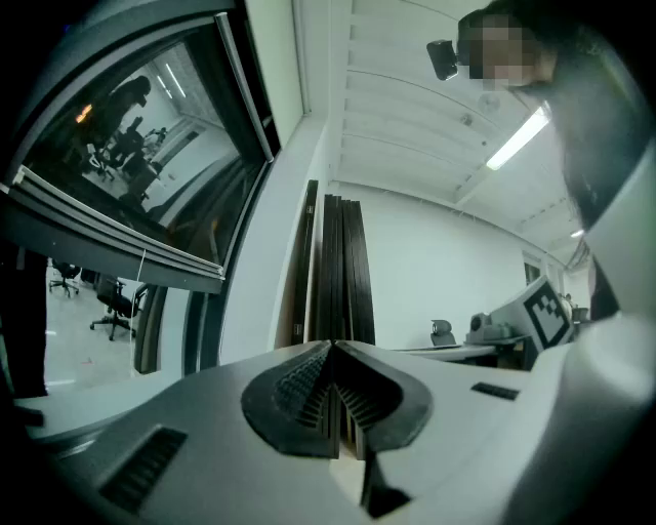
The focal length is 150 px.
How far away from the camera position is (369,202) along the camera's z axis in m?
2.201

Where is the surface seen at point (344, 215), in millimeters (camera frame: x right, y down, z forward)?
(120, -345, 1073)

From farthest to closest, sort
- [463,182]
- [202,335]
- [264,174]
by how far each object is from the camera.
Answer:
[463,182] → [264,174] → [202,335]

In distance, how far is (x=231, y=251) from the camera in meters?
0.767

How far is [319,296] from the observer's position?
0.909m

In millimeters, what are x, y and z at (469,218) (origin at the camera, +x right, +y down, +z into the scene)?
(2669, -851, 2248)

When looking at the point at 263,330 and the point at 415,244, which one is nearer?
the point at 263,330

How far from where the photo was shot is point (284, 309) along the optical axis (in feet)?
2.665

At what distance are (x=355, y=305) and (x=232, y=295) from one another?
0.698 m

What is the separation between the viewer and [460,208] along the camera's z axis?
2152mm

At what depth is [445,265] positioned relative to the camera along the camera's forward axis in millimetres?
1957

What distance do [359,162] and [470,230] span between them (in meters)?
2.317

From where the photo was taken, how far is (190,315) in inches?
25.81

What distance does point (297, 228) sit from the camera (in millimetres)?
897

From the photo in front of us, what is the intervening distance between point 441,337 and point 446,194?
2.302m

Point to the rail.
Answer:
[112, 241]

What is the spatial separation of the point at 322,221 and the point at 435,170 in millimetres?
2102

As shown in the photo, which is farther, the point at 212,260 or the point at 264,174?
the point at 264,174
